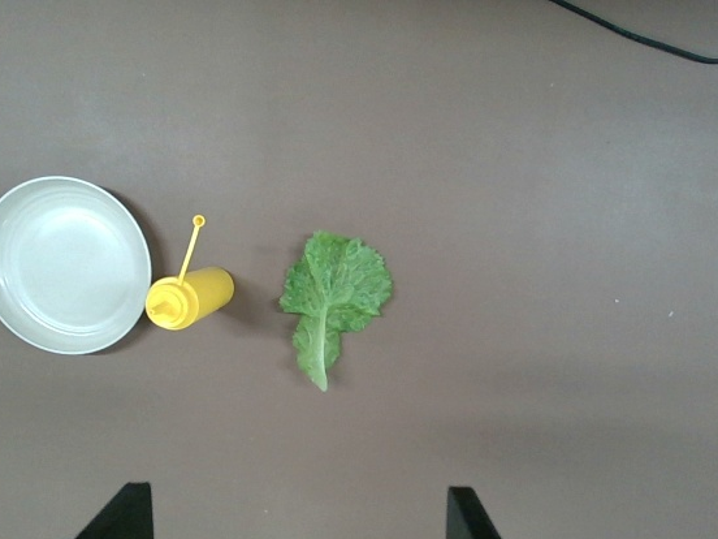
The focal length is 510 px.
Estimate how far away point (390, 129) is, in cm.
55.0
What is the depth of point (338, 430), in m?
0.610
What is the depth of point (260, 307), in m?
0.588
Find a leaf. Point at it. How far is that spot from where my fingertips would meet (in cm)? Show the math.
Where the fingertips would meet: at (304, 498), depth ≈ 16.4 cm
Leaf: at (334, 301), depth ≈ 55.9 cm
Forward = object depth - fingertip depth = 55.9 - 16.4 = 39.5 cm
Right of the fingertips ≈ 0.8 cm
Down from the fingertips ≈ -7.5 cm
Straight-line distance = √(forward² + right² + down²) = √(39.5² + 0.8² + (-7.5)²) = 40.2 cm
